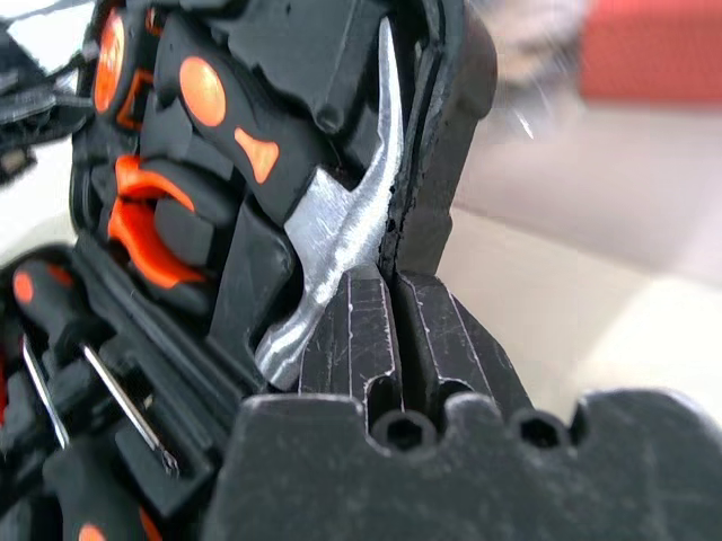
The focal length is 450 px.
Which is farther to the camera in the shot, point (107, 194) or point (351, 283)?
point (107, 194)

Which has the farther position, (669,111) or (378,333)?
(669,111)

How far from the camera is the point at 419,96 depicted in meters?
0.096

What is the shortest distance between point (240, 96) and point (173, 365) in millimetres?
92

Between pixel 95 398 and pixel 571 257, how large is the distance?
191 mm

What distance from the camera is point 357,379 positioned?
6.3cm

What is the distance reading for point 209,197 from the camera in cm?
15.4

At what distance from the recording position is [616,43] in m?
0.216

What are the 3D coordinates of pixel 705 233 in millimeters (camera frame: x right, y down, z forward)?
(134, -12, 170)

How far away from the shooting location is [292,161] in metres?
0.123

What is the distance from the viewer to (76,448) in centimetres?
13.7

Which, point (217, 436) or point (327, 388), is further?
point (217, 436)

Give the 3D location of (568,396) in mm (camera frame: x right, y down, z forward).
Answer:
(69, 42, 145)

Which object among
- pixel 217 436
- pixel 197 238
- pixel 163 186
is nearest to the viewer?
pixel 217 436

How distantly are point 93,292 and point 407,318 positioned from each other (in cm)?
17.1

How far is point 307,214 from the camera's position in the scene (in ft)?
0.401

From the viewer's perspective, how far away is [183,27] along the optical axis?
157 millimetres

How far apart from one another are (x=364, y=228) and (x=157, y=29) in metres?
0.150

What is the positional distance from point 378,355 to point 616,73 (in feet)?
0.758

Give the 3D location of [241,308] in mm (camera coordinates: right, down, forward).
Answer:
(-37, 13, 144)

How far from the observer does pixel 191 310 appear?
16.3 centimetres

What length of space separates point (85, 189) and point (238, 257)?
150 mm

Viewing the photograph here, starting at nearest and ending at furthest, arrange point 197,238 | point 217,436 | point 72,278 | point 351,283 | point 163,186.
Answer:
point 351,283, point 217,436, point 197,238, point 163,186, point 72,278
